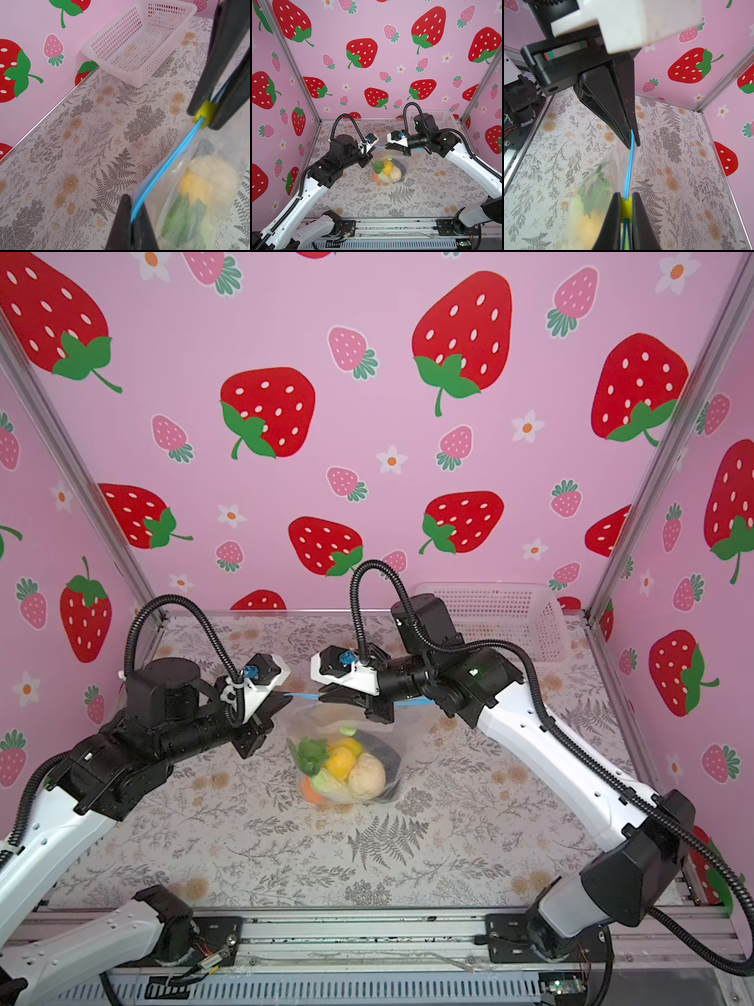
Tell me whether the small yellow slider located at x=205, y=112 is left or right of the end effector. right
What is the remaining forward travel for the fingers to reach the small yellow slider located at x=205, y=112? 1.5 centimeters
